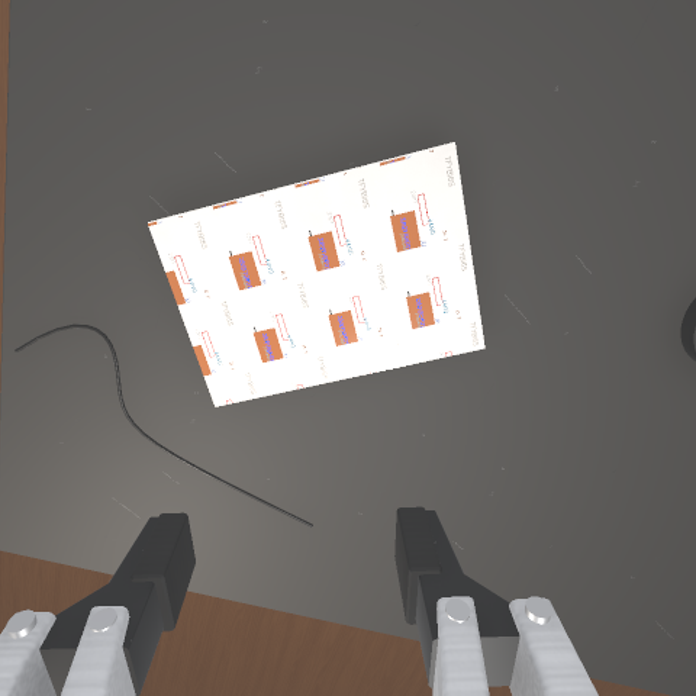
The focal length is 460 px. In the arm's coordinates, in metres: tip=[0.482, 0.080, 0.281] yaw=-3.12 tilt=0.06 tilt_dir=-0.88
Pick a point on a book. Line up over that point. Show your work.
Book: at (326, 277)
Where the gripper would land: (328, 288)
Offset right in the picture ≈ -0.002 m
Offset up in the picture ≈ 0.009 m
Picture right, in the arm's axes = (cos(yaw), sin(yaw)) = (cos(-3.12), sin(-3.12)) = (-1.000, -0.022)
Picture up, in the arm's axes = (-sin(yaw), cos(yaw)) = (0.022, -1.000)
Move = offset right × picture right + offset up × picture up = -0.002 × (-1.000, -0.022) + 0.009 × (0.022, -1.000) = (0.002, -0.009) m
New position = tip + move = (0.482, 0.080) + (0.002, -0.009) = (0.484, 0.071) m
Length of the move = √(0.002² + (-0.009)²) = 0.009 m
Lined up to begin with (within 0.02 m)? 0.009 < 0.02, so yes
